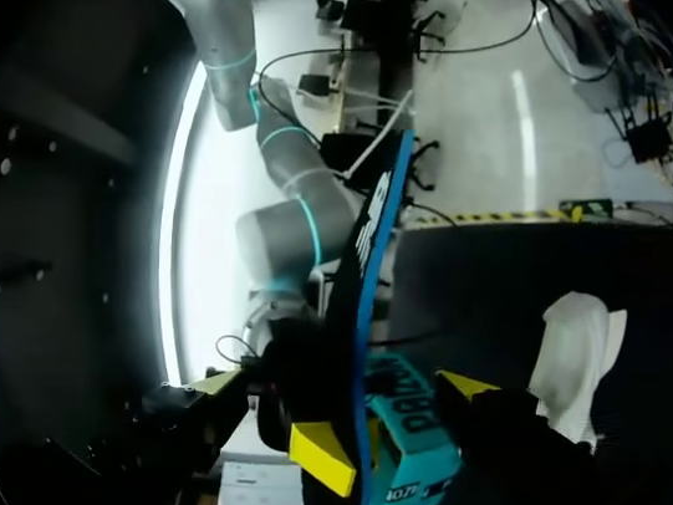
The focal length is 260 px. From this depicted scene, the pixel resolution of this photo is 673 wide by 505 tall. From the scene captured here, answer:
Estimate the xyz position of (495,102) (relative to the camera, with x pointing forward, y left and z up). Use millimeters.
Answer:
(1241, -989, 979)

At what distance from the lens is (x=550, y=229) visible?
0.291 metres

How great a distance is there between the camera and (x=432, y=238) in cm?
64.3

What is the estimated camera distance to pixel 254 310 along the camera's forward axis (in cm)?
29.7

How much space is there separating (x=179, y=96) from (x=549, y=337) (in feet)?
11.871

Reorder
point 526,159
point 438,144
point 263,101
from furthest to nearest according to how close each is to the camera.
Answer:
point 438,144 > point 526,159 > point 263,101

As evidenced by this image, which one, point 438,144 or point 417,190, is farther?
point 417,190

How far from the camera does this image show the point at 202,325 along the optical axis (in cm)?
292.1

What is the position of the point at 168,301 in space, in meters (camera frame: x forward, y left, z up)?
(2.493, 1.899, -0.511)

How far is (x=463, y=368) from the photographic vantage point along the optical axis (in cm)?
44.7

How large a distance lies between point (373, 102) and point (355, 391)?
3419 mm

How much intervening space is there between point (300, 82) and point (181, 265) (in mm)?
2625

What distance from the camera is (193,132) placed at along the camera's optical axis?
277.3 centimetres

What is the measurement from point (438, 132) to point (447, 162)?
0.335m

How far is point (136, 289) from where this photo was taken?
2.366m

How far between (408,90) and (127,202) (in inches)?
135.06

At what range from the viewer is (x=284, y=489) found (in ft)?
6.818

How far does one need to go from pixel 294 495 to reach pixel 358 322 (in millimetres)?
3362

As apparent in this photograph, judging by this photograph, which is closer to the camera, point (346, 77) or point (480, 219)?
point (480, 219)

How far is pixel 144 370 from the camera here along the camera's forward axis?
2.362 m

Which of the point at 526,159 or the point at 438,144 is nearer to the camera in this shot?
the point at 526,159

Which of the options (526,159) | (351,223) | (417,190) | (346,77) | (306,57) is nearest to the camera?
(351,223)

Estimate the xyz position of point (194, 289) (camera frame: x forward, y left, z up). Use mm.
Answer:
(2884, 1751, -420)
